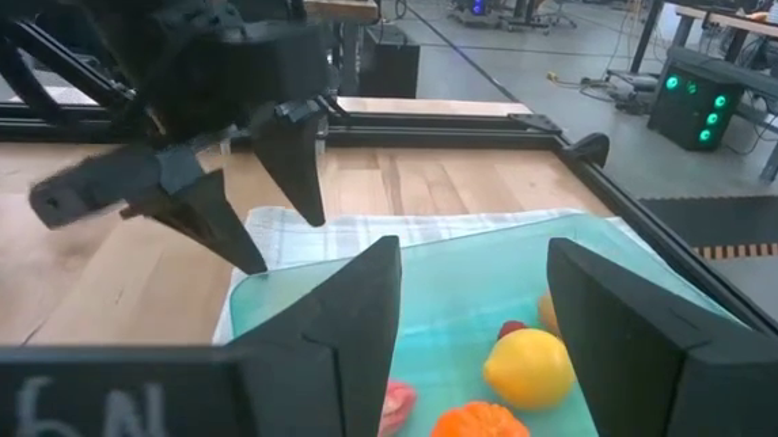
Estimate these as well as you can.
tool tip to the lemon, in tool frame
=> To get to the lemon: 1.9 inches right, 4.7 inches down and 3.8 inches forward.
